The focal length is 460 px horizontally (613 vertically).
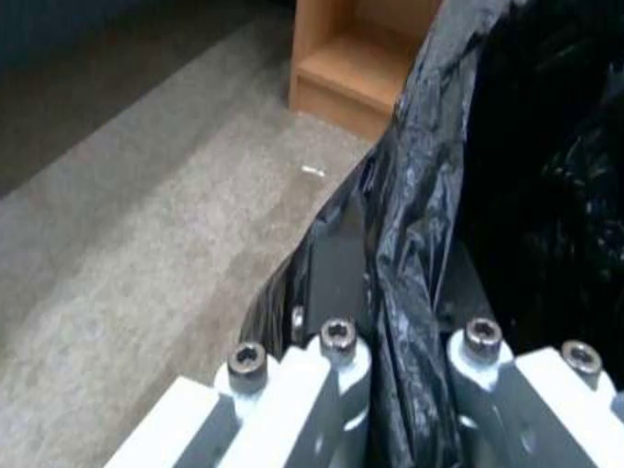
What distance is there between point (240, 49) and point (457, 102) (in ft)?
3.03

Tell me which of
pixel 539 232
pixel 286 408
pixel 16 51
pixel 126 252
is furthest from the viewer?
pixel 126 252

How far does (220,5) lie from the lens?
112.0 centimetres

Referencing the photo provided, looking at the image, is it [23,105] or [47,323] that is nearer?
[47,323]

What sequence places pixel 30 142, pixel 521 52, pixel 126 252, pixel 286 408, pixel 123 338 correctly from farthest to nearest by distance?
1. pixel 30 142
2. pixel 126 252
3. pixel 123 338
4. pixel 521 52
5. pixel 286 408

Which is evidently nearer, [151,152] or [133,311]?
[133,311]

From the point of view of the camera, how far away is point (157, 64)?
88.9cm

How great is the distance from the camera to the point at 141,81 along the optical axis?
2.771 feet

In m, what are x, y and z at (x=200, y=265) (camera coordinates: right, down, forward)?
(-0.139, 0.029, 0.576)

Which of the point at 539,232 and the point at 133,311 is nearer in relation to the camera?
the point at 539,232

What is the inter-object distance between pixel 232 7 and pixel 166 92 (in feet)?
1.23

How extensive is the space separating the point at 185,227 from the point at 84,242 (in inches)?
4.68

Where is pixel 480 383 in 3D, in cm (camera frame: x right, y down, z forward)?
(3.2, 2.1, 8.5)

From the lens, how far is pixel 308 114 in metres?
0.84

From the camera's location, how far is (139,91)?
2.691 feet

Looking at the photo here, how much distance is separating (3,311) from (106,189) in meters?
0.18

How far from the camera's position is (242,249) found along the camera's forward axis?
599mm

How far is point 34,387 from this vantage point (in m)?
0.45

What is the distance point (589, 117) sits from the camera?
0.585ft

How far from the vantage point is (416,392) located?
0.285 feet

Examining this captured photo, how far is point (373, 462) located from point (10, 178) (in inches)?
27.08

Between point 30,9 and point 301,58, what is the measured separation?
45.6cm

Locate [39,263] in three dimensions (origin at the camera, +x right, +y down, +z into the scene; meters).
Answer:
(-0.317, 0.026, 0.546)
